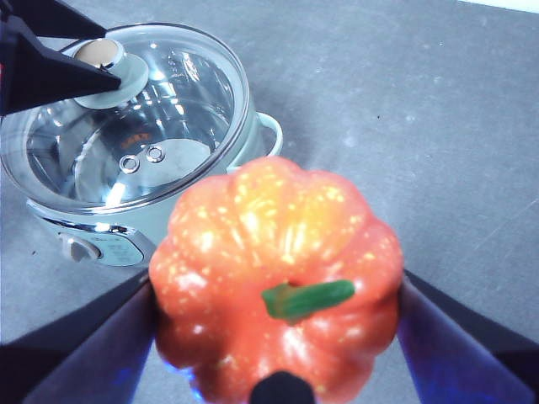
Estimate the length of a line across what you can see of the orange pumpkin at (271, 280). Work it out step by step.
True size ≈ 6.7 cm
Endpoints: (151, 281), (401, 279)
Apparent size = √((401 − 151)² + (281 − 279)²) = 250 px
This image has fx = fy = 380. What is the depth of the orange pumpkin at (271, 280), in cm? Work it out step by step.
Depth = focal length × true size ÷ apparent size = 380 × 6.7 ÷ 250 = 10.2 cm
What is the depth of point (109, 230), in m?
0.324
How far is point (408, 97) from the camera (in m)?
0.527
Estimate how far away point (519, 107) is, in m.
0.501
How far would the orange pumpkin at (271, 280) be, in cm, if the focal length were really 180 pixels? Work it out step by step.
Depth = focal length × true size ÷ apparent size = 180 × 6.7 ÷ 250 = 4.8 cm
